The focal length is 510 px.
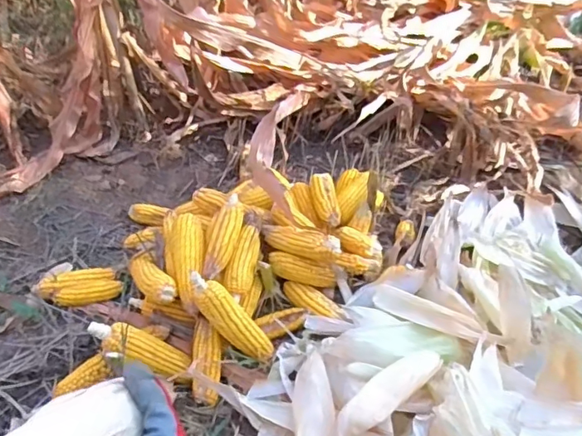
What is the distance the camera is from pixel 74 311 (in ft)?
3.194

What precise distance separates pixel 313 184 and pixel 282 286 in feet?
0.805

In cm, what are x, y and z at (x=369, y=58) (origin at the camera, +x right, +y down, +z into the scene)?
(23.7, -47.8, 153.1)

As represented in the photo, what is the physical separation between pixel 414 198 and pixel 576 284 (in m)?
0.431

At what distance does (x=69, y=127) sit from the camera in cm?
136.6

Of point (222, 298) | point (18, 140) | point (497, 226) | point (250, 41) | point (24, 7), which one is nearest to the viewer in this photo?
point (222, 298)

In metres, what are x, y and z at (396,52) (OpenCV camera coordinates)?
(0.311, -0.486, 1.501)

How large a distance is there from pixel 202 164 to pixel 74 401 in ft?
3.539

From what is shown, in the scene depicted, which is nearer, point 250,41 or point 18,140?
point 250,41

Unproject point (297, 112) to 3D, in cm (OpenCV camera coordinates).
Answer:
(1.8, -28.3, 136.7)

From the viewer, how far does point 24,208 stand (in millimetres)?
1246

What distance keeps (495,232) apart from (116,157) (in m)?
1.015

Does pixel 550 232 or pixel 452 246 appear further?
pixel 550 232

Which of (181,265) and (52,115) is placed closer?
(181,265)

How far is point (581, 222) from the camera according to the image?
1.194m

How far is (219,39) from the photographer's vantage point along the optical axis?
116.8cm

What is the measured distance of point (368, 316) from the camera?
887mm

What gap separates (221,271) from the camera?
36.49 inches

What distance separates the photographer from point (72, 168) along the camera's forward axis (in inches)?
54.82

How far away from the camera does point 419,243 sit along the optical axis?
1.150 meters

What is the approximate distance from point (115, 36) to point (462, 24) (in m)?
1.081

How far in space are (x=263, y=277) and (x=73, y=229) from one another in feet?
1.707

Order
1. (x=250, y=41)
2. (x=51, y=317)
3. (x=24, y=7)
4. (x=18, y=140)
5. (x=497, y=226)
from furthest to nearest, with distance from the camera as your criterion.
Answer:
1. (x=24, y=7)
2. (x=18, y=140)
3. (x=250, y=41)
4. (x=497, y=226)
5. (x=51, y=317)
